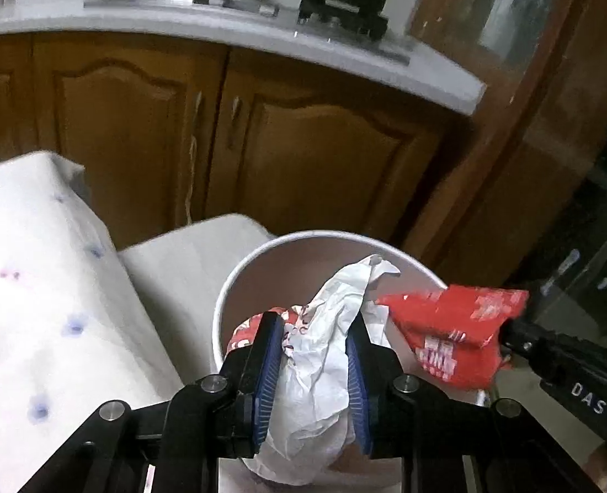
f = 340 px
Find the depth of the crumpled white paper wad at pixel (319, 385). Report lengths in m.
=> 0.11
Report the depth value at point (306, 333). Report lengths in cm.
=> 12
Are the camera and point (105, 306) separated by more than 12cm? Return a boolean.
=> true
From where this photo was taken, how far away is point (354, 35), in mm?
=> 672
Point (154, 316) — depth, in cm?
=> 44
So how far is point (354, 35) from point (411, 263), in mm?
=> 629
